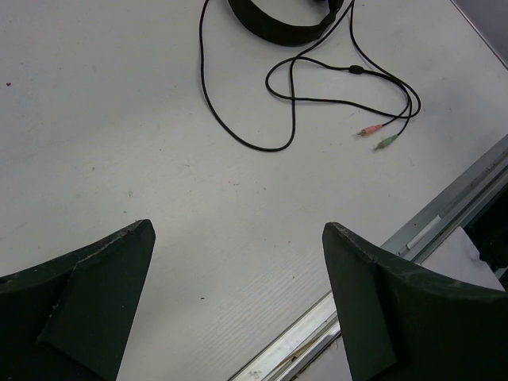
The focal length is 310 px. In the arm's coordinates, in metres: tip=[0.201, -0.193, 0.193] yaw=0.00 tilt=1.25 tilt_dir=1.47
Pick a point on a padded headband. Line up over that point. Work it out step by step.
Padded headband: at (274, 31)
Spot straight below the gripper: (193, 268)
Gap right in the image ≈ 0.080 m
Gap up in the image ≈ 0.299 m
Image right, in the arm's axes = (cos(yaw), sin(yaw)) = (cos(0.00), sin(0.00)) = (1.000, 0.000)
Image up, in the arm's axes = (-sin(yaw), cos(yaw)) = (0.000, 1.000)
Move = gap right × image right + gap up × image up = 0.080 × (1.000, 0.000) + 0.299 × (0.000, 1.000) = (0.080, 0.299) m
Target = tip + move = (0.201, -0.193) + (0.080, 0.299) = (0.281, 0.106) m
Length of the move = √(0.080² + 0.299²) = 0.310 m
Lined up already (within 0.02 m)? 0.310 ≥ 0.02, so no
